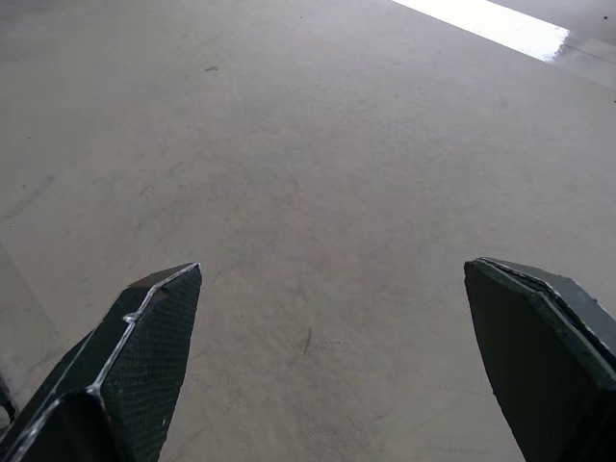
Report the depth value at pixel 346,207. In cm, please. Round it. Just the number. 19
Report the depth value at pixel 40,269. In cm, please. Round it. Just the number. 17
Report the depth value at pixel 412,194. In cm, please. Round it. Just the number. 19
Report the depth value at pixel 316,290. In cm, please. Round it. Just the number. 16
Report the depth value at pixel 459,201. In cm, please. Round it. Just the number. 19
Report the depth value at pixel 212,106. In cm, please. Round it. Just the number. 23
